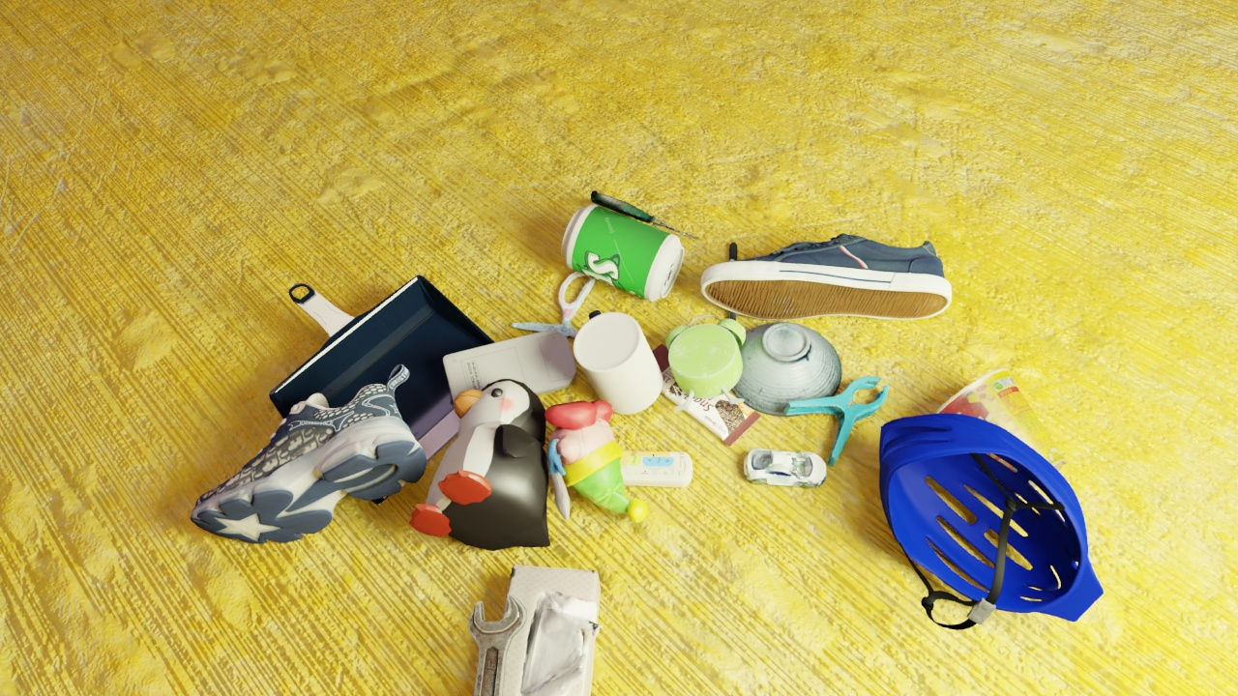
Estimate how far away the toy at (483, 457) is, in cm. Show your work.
Edge pixels: (496, 380), (496, 549)
True size ≈ 18.1 cm
Size in the image = 549 - 380 = 169 px
Focal length ≈ 890 px
Depth = focal length * true size / size in the image = 890 * 18.1 / 169 = 95.3 cm
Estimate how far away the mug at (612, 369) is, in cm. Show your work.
Edge pixels: (591, 317), (648, 407)
True size ≈ 12.2 cm
Size in the image = sqrt((648 - 591)^2 + (407 - 317)^2) = 107 px
Depth = focal length * true size / size in the image = 890 * 12.2 / 107 = 101.5 cm
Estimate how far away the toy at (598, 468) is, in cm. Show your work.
Edge pixels: (568, 402), (568, 518)
True size ≈ 12.1 cm
Size in the image = 518 - 402 = 116 px
Depth = focal length * true size / size in the image = 890 * 12.1 / 116 = 92.8 cm
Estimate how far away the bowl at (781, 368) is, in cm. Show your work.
Edge pixels: (742, 368), (842, 368)
True size ≈ 11.5 cm
Size in the image = 842 - 742 = 100 px
Depth = focal length * true size / size in the image = 890 * 11.5 / 100 = 102.3 cm
